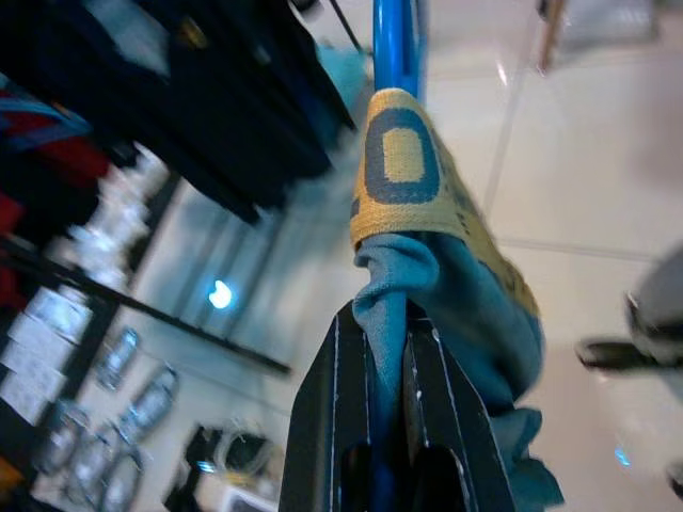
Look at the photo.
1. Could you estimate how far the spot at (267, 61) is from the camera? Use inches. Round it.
About 38 in.
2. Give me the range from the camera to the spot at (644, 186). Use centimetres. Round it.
About 93 cm.
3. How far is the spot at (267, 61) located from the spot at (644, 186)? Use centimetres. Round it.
About 87 cm.
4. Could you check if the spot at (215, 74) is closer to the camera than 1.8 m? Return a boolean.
True
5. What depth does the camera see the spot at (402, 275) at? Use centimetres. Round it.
About 9 cm.
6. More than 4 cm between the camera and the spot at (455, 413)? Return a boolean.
True
